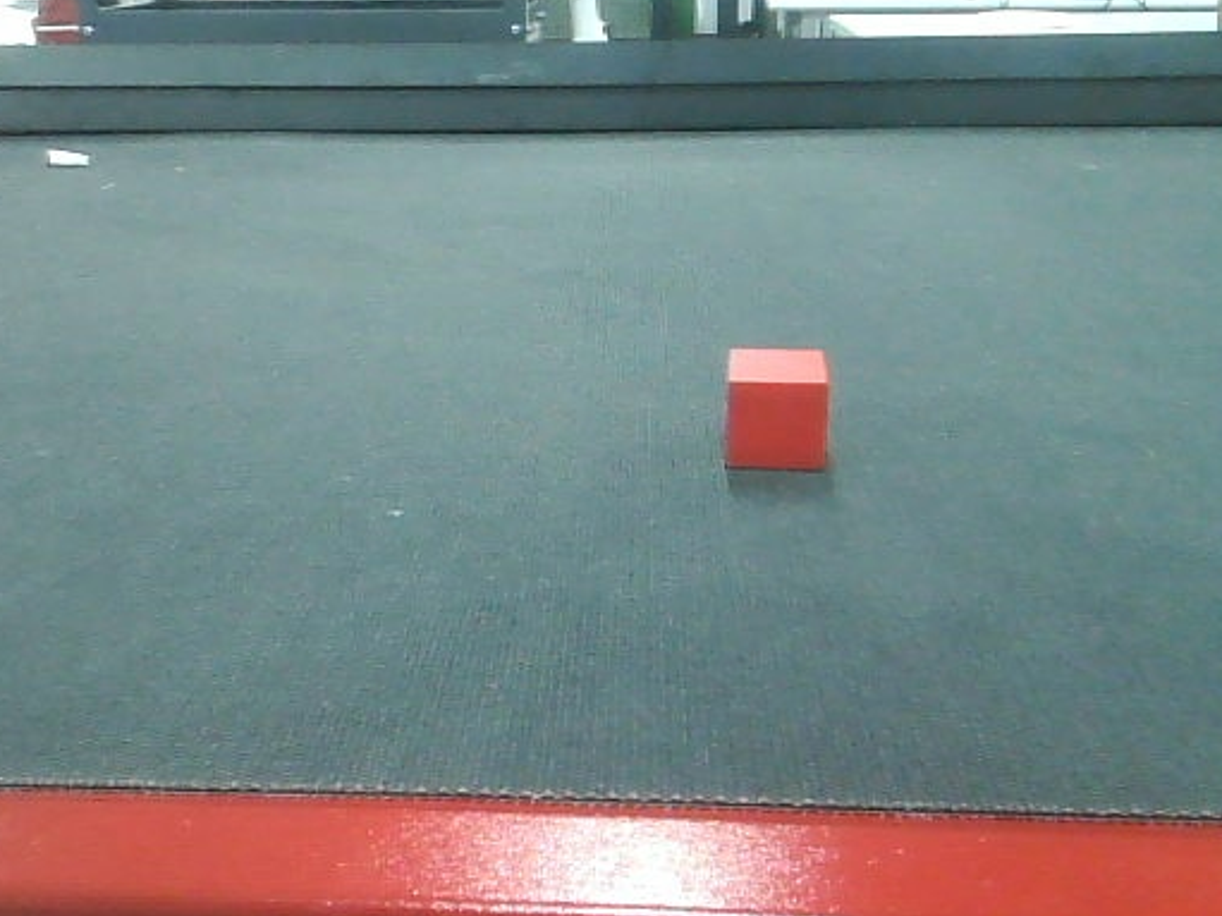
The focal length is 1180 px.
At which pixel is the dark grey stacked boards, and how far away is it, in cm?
(1034, 77), 103.7 cm
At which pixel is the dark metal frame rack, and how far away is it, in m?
(515, 17), 1.826 m
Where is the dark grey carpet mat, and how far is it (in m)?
(333, 462), 0.450 m
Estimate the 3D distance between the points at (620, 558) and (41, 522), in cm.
20.4
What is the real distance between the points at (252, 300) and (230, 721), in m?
0.392
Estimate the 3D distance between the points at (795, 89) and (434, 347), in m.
0.620
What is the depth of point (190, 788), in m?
0.279
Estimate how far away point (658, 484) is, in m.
0.425
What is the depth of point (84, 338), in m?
0.591
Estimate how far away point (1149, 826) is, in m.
0.261
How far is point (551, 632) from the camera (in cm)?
33.8
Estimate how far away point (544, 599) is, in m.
0.353
